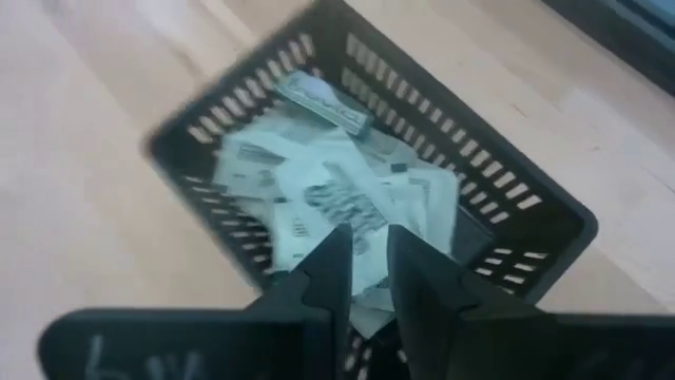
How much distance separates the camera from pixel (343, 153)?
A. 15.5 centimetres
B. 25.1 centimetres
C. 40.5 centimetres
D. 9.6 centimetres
A.
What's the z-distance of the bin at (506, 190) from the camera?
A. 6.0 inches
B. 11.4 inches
A.
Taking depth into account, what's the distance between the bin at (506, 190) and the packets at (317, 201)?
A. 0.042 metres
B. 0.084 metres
B.
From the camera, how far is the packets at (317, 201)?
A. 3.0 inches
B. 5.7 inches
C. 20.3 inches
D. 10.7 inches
B.
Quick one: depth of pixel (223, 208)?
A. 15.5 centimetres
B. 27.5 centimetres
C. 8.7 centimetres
A.
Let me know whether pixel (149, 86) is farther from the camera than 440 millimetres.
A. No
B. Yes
A.
